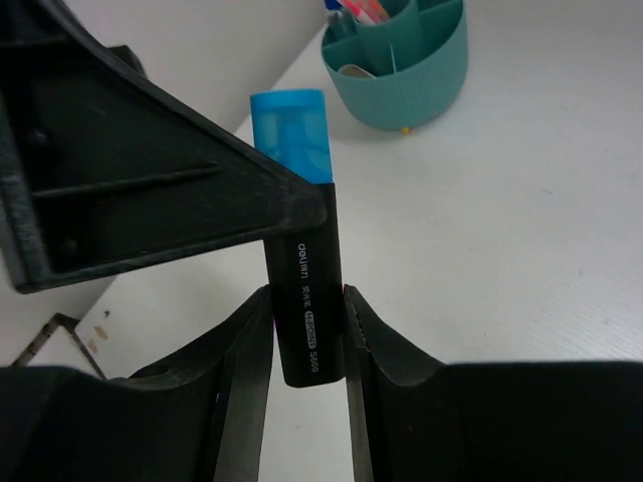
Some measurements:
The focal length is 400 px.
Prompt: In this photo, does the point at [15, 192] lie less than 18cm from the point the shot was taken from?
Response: yes

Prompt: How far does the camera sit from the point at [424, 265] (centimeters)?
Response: 37.8cm

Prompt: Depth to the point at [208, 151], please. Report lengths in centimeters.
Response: 11.8cm

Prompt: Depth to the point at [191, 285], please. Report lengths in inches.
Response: 18.7in

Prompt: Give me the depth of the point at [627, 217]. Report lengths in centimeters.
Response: 33.0cm

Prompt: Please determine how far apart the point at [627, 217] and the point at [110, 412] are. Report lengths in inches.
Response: 15.9in

